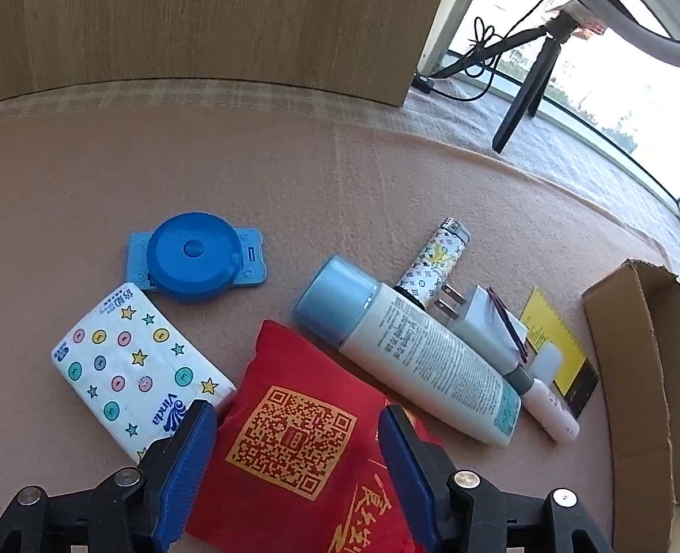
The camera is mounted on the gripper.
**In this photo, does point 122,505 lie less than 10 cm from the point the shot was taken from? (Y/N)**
Y

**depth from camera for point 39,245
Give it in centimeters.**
16 cm or so.

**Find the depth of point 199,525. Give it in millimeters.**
That's 97 mm.

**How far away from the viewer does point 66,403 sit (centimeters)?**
Point 66,403 sits about 13 cm away.

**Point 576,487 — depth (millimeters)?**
182 mm.

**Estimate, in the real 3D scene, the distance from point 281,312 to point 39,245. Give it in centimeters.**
Estimated: 16 cm.

